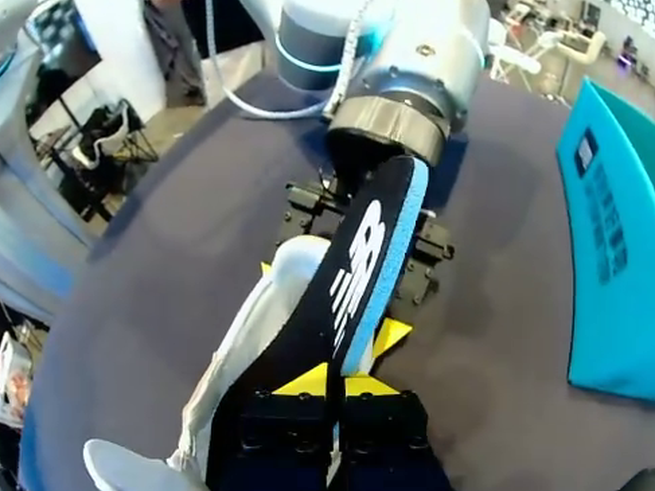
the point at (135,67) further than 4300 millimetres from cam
nope
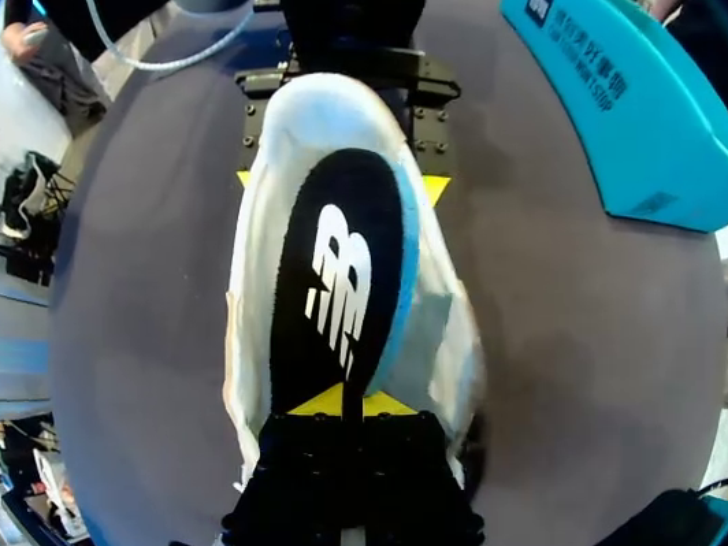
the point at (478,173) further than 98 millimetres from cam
yep
